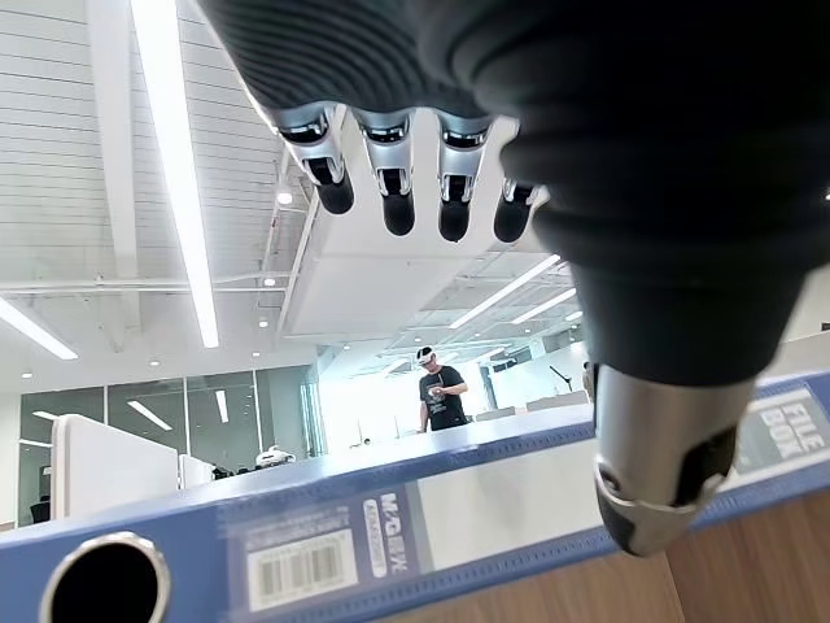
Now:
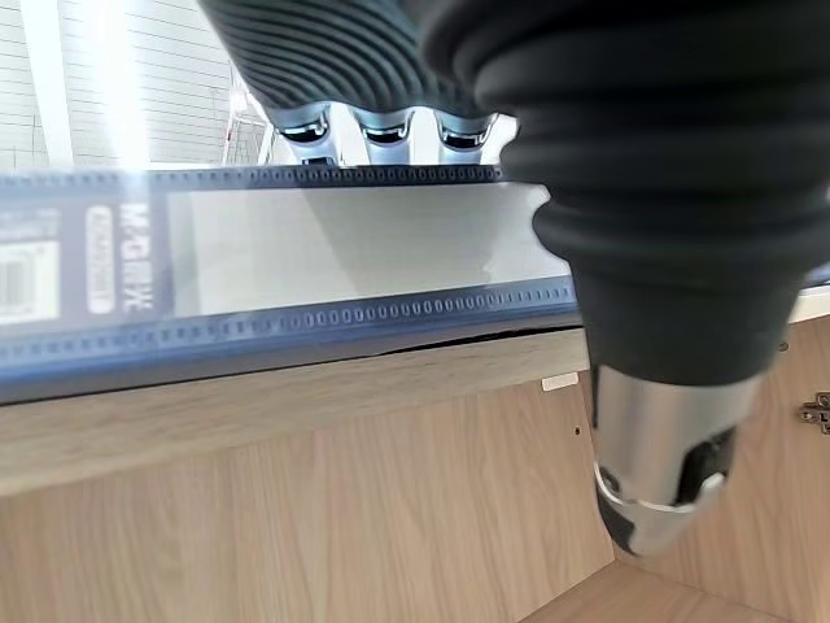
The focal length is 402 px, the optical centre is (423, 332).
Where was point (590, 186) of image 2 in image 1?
on the gripper
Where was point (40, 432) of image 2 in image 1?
out of view
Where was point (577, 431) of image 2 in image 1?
hidden
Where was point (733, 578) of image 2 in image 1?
out of view
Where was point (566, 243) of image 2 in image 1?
on the gripper
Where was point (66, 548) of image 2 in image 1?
out of view
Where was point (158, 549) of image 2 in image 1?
out of view
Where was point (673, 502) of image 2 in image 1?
on the gripper
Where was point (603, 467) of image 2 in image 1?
on the gripper
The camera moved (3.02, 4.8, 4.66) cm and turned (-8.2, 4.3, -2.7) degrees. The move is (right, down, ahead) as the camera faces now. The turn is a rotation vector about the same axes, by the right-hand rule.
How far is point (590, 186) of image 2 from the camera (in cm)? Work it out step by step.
Same point in image 1: it moves with the camera, so can't triangulate
Depth: about 5.8 cm
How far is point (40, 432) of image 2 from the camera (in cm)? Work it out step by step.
Same point in image 1: out of view, so can't triangulate
Depth: about 7.0 cm
